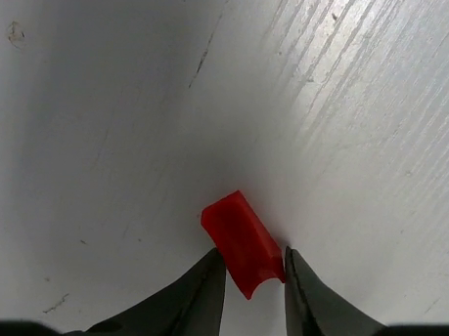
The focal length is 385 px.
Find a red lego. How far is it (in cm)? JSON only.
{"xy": [241, 241], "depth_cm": 13.2}
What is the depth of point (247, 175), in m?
0.134
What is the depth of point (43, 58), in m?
0.111
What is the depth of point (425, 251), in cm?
15.5
